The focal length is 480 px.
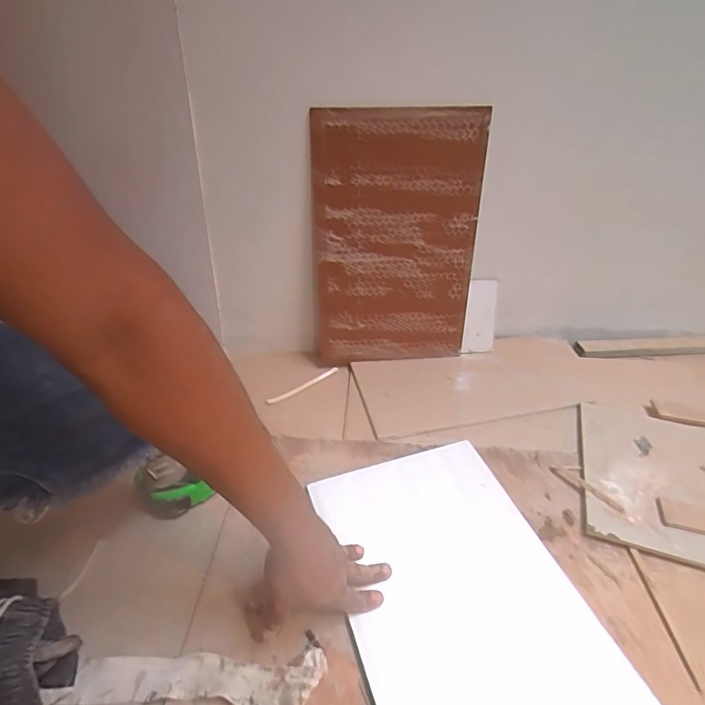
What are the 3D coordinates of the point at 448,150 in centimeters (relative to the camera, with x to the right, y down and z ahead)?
(13.3, -28.1, 66.1)

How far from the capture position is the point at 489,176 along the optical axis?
0.759 metres

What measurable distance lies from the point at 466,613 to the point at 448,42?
580 mm

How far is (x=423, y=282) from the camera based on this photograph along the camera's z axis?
761 mm

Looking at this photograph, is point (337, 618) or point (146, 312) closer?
point (146, 312)

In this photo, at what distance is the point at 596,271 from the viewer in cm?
80.2

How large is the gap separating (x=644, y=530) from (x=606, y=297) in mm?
417

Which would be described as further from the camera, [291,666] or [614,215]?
[614,215]

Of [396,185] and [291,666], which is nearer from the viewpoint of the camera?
[291,666]

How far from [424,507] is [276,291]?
400mm

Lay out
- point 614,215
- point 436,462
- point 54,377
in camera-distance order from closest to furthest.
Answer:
point 54,377
point 436,462
point 614,215

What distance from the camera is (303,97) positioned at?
0.601m

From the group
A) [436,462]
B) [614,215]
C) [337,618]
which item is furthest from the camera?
[614,215]

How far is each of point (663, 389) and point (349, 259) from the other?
54.2 centimetres

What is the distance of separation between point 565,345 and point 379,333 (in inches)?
14.19

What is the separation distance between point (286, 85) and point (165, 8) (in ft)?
0.553

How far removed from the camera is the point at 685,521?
562 millimetres

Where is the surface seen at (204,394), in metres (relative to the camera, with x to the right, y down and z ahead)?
(-0.100, 0.028, 0.321)

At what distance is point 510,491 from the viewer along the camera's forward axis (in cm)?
61.0

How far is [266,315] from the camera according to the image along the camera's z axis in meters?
0.784

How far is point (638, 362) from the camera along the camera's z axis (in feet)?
2.761

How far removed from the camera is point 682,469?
62.7 cm

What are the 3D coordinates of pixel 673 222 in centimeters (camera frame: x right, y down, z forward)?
(48.4, -19.5, 71.8)
